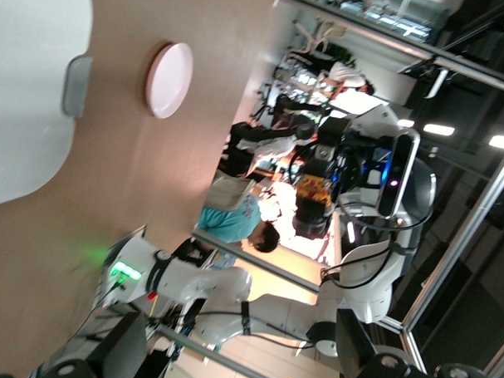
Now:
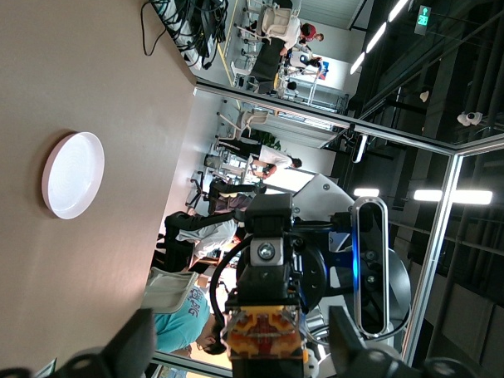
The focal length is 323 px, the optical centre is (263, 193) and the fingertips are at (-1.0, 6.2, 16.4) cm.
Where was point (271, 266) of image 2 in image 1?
[323, 160]
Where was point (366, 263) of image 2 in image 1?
[393, 172]
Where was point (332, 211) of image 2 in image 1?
[383, 133]
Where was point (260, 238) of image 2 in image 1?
[322, 144]
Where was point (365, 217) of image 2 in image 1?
[406, 144]
